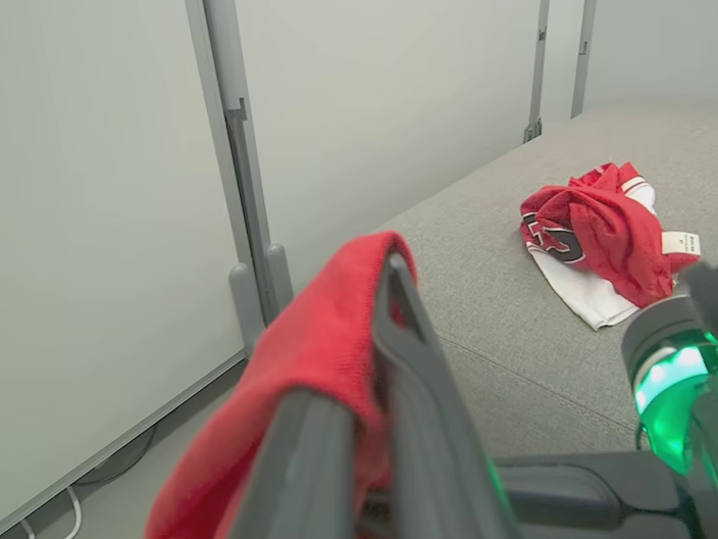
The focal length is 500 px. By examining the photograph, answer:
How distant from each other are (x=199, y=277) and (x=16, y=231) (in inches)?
10.29

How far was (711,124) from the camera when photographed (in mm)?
901

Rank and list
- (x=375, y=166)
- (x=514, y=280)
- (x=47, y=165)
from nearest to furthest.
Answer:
1. (x=514, y=280)
2. (x=47, y=165)
3. (x=375, y=166)

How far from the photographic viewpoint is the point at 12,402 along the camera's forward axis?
0.624 meters

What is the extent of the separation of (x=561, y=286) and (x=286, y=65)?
546 mm

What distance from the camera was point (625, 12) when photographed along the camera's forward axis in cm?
119.2

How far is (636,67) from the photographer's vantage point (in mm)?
1235

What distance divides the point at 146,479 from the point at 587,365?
26.65 inches

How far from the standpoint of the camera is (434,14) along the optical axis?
0.997 meters

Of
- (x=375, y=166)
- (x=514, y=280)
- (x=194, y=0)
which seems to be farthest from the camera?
(x=375, y=166)

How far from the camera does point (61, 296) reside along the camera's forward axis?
0.630m

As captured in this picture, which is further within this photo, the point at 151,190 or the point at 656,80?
the point at 656,80

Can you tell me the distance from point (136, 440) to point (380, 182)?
0.655m

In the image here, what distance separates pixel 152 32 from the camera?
61.1 cm

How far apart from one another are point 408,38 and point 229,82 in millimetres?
427

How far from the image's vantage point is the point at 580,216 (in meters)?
0.467

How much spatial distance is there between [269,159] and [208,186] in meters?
0.119

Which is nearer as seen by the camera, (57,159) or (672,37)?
(57,159)

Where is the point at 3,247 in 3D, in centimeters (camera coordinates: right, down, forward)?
(-39.6, -2.5, 56.4)

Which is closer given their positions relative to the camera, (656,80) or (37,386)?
(37,386)

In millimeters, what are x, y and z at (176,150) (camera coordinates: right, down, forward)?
(-250, -164, 687)

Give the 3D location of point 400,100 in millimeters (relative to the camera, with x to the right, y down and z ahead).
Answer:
(87, -351, 1011)

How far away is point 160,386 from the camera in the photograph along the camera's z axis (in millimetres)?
789
